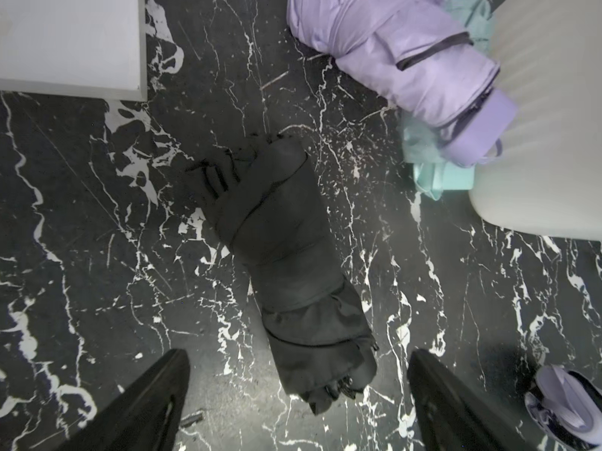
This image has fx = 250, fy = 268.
Prompt: Which sits closer to the camera, the mint-green folded umbrella near (437, 181) or the black folded fabric umbrella near (282, 250), in this frame?
Response: The black folded fabric umbrella

Prompt: What's the z-distance of point (590, 394) from the camera? No need to be exact.
Response: Approx. 228 millimetres

Prompt: So how far away from us is point (327, 255) in this picture? No need to be exact.
Response: Approx. 153 millimetres

Prompt: Between the mint-green folded umbrella near (437, 181) and the black folded fabric umbrella near (282, 250), what's the distance? No need to be exact.
Response: Approx. 147 millimetres

Prompt: From the camera, how far is point (82, 191)? No need to be exact.
Response: Approx. 160 millimetres

